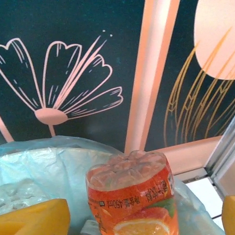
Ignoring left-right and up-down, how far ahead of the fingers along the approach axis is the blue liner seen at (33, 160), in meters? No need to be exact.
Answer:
0.09 meters
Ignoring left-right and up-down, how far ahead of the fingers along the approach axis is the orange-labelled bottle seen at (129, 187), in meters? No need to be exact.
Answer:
0.03 meters
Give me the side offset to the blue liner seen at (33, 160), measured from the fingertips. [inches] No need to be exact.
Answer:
Left by 4 inches
